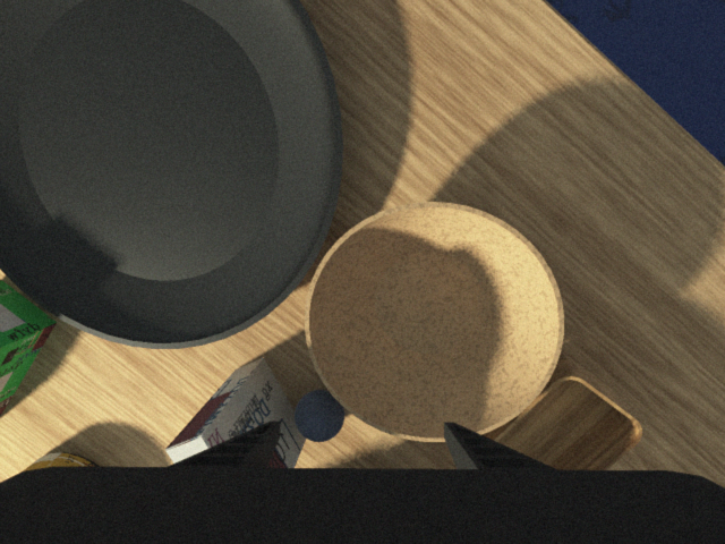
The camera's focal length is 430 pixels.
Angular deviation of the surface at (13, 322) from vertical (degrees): 0 degrees
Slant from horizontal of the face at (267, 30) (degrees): 20 degrees
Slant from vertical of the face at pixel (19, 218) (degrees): 71 degrees
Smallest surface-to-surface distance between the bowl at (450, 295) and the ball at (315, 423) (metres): 0.028 m
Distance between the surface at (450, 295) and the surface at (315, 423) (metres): 0.119 m
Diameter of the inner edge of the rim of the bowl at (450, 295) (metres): 0.134 m
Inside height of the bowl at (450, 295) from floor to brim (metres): 0.044 m
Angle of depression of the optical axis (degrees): 73 degrees
